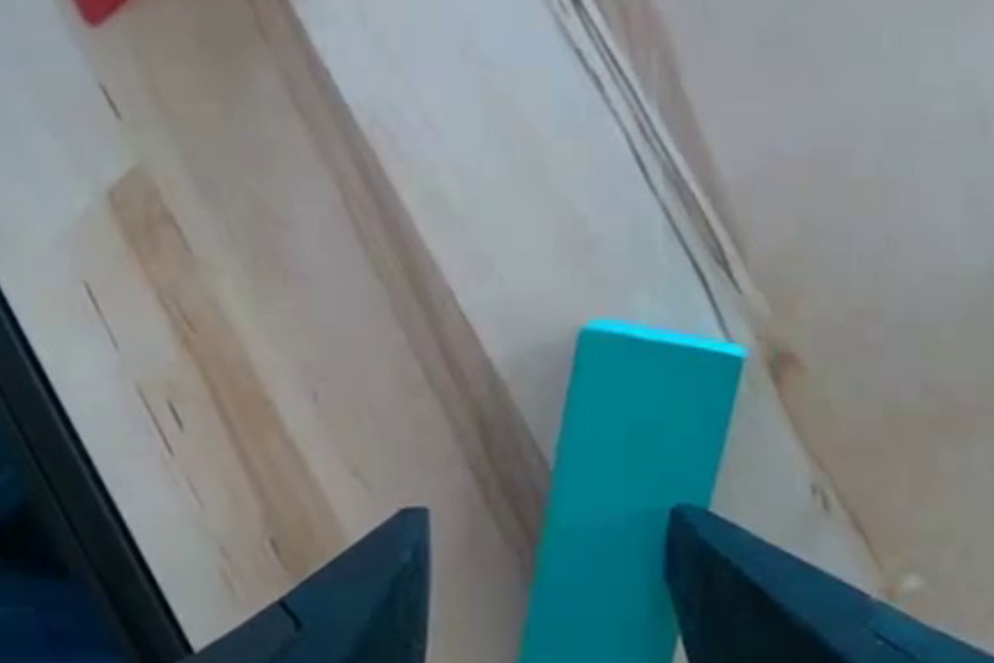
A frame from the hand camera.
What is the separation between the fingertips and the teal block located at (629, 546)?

1.0 centimeters

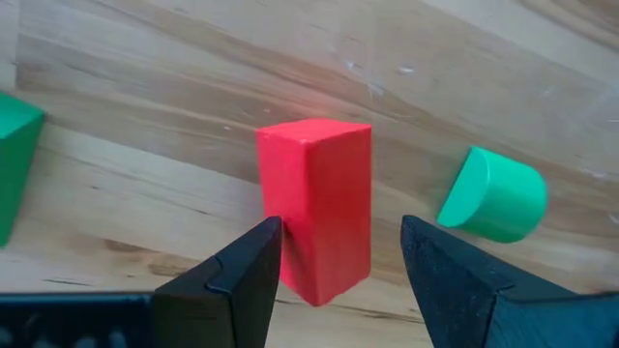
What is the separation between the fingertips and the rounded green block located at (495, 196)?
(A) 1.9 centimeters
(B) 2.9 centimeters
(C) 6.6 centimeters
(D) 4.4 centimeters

C

